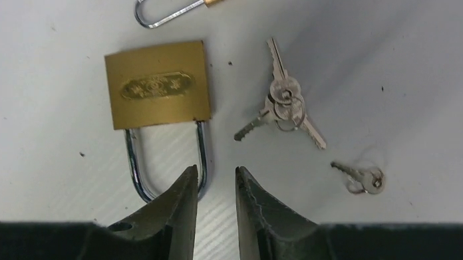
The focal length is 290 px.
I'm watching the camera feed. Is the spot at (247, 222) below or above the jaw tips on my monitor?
Below.
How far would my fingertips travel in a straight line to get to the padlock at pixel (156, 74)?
About 8 centimeters.
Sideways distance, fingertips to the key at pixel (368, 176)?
10 centimeters right.
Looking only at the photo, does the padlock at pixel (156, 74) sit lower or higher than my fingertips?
Higher.
